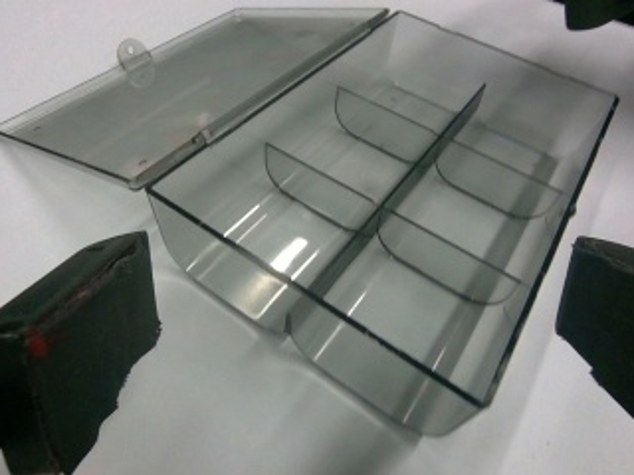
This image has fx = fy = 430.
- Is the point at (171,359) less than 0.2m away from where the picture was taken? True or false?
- true
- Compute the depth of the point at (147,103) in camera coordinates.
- approx. 0.240m
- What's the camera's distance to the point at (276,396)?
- approx. 0.147m
